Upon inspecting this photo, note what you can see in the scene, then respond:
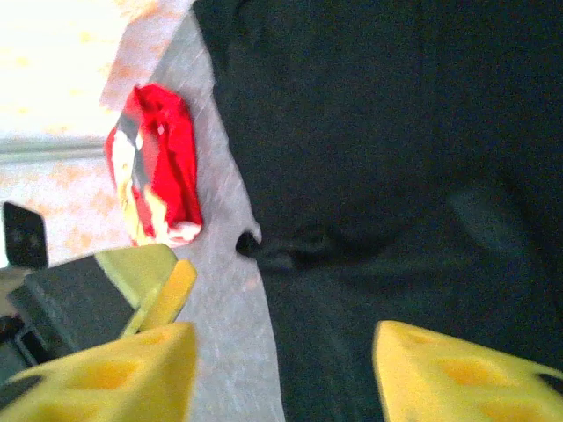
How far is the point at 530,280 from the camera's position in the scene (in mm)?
153

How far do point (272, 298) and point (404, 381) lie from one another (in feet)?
0.830

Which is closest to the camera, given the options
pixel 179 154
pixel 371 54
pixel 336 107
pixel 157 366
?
pixel 157 366

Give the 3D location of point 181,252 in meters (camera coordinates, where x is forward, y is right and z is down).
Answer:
(0.510, -0.154, 0.066)

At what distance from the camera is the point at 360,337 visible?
0.242 metres

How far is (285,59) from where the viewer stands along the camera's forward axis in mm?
266

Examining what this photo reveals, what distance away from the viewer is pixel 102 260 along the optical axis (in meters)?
0.189

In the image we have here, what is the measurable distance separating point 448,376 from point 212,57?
33.6 cm

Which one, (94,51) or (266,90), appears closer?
(266,90)

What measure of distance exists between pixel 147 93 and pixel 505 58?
0.399m

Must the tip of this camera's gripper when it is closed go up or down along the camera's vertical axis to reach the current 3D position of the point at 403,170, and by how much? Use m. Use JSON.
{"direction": "up", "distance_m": 0.056}

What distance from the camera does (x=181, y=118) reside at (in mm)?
407

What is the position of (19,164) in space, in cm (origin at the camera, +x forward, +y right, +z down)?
(65.9, -51.4, -8.4)

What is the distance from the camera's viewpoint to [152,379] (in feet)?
0.219

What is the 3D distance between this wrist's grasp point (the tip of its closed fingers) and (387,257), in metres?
0.129

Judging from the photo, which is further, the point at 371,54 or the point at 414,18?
the point at 371,54

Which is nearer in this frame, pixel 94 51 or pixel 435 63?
pixel 435 63

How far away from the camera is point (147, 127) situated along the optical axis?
1.399ft

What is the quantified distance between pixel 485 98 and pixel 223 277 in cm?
33.6

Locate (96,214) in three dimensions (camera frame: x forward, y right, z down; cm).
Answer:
(72.4, -40.0, 1.3)

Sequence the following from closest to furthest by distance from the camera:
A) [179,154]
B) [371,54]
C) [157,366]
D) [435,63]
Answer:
[157,366], [435,63], [371,54], [179,154]

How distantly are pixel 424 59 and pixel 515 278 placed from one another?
0.394 feet

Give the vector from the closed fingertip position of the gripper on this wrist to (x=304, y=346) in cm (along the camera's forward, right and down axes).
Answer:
(20.4, 1.7, 8.5)

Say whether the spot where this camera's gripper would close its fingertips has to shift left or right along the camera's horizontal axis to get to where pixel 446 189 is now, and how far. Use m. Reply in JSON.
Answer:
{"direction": "right", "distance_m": 0.082}

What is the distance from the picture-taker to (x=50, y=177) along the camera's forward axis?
0.688m

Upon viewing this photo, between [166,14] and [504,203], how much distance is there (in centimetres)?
41.8

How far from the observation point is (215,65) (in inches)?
12.98
